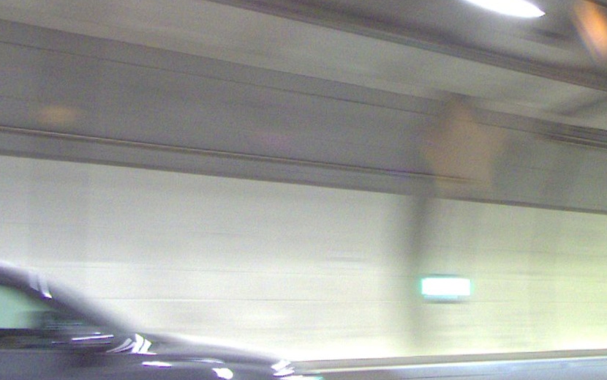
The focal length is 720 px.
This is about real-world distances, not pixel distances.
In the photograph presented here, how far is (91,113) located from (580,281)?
35.9ft

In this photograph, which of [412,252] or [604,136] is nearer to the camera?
[412,252]

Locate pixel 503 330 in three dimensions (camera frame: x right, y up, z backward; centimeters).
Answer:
(415, -278, -1442)

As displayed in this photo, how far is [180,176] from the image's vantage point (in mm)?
11651

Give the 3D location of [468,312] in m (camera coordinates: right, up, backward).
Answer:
(3.35, -2.36, -14.20)

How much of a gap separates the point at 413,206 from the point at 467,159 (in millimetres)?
1377

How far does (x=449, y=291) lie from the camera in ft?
46.2

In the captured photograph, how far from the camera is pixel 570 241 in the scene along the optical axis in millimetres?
15619

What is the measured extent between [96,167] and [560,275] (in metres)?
9.99

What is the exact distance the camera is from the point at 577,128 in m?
14.4

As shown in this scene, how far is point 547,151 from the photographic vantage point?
1452cm

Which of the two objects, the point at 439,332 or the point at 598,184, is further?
the point at 598,184

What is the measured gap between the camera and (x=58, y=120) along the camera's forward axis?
10.8m

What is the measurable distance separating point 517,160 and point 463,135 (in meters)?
1.57

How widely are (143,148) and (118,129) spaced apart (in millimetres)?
501

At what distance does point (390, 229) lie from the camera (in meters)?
13.5

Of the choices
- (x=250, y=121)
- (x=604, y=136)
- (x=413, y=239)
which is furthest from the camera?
(x=604, y=136)

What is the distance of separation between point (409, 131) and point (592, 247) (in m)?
5.88

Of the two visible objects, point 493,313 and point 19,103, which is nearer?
point 19,103

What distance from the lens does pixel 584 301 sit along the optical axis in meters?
15.8

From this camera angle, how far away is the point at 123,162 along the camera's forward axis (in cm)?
1124

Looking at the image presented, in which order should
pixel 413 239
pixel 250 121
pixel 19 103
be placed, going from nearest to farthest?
pixel 19 103 < pixel 250 121 < pixel 413 239

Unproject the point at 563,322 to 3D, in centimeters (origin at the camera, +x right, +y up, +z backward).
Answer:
(576, -278, -1529)
